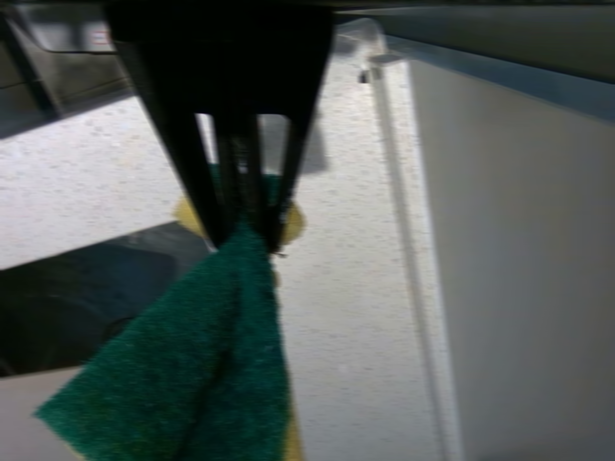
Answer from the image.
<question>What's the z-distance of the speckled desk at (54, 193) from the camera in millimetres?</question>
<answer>306</answer>
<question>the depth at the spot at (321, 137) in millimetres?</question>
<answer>305</answer>
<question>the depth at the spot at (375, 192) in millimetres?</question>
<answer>329</answer>
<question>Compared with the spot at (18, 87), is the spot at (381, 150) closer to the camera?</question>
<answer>Yep.</answer>
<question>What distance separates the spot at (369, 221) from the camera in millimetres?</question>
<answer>343</answer>
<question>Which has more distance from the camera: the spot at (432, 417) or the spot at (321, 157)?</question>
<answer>spot at (432, 417)</answer>
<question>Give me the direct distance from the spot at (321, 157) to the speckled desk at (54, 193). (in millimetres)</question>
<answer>205</answer>
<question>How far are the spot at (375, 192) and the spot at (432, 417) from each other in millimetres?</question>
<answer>293</answer>
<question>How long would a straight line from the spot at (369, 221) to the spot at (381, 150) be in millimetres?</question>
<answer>61</answer>
